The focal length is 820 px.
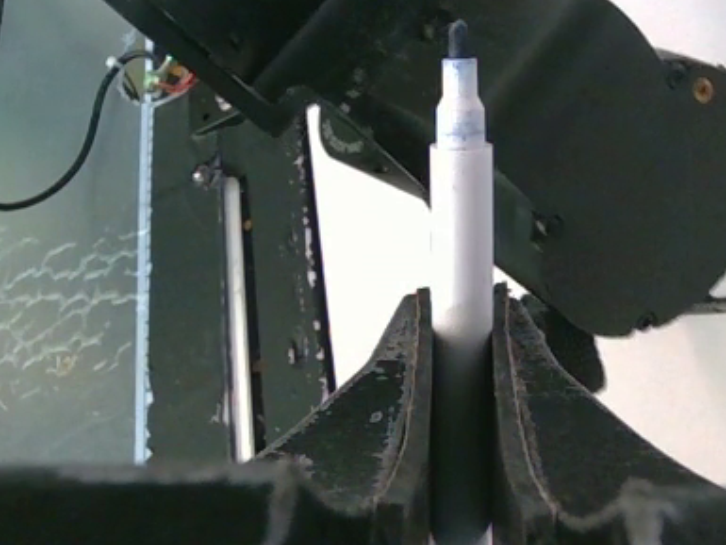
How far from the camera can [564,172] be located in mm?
140

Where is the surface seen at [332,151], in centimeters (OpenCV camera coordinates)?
(-0.8, -3.4, 22.9)

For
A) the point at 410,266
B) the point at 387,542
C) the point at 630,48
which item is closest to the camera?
the point at 387,542

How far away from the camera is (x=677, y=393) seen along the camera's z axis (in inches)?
13.59

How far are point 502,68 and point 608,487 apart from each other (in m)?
0.087

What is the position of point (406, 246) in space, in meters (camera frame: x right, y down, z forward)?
(0.025, -0.015, 0.451)

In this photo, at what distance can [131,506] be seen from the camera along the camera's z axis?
3.6 cm

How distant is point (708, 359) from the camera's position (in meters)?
0.343

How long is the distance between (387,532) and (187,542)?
0.031 metres

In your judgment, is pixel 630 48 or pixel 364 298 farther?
pixel 364 298

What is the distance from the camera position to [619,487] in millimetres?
72

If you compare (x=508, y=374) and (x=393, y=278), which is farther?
(x=393, y=278)

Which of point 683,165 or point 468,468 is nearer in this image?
point 468,468

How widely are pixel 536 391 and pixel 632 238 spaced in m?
0.059

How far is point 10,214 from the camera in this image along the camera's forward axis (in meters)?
0.646

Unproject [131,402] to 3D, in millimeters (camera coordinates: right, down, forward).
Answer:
(-135, 76, 509)

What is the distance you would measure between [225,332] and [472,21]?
36.1 cm

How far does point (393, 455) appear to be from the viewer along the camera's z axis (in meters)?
0.082

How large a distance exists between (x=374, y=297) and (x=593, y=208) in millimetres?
310

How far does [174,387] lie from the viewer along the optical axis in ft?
1.624

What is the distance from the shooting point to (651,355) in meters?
0.357

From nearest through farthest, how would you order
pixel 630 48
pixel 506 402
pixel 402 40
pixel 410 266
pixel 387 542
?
1. pixel 387 542
2. pixel 506 402
3. pixel 630 48
4. pixel 402 40
5. pixel 410 266

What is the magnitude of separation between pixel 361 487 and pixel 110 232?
0.534 meters
